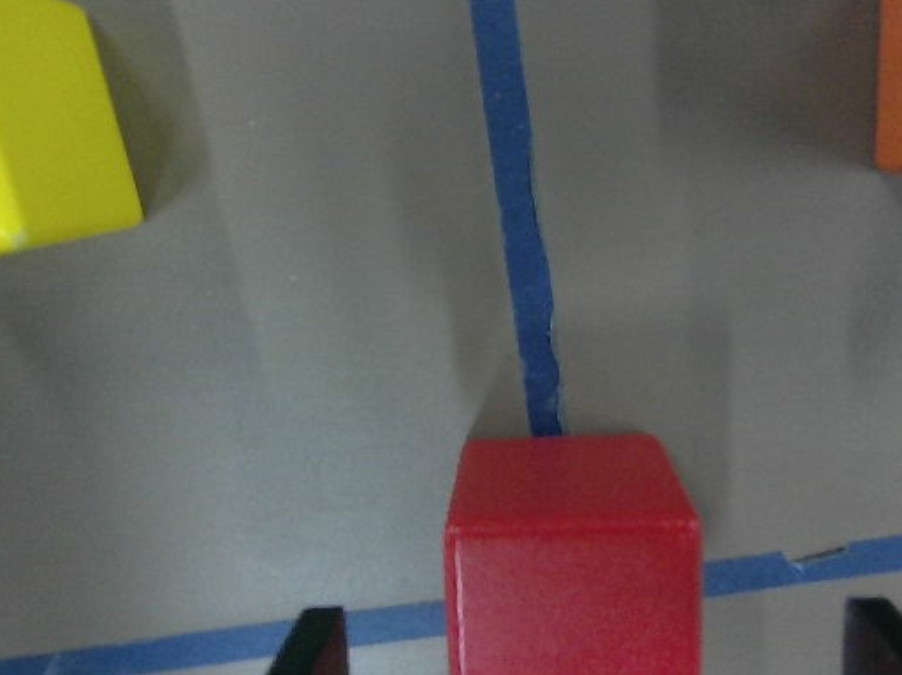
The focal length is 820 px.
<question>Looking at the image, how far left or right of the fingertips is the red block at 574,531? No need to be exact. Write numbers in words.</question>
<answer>left three millimetres</answer>
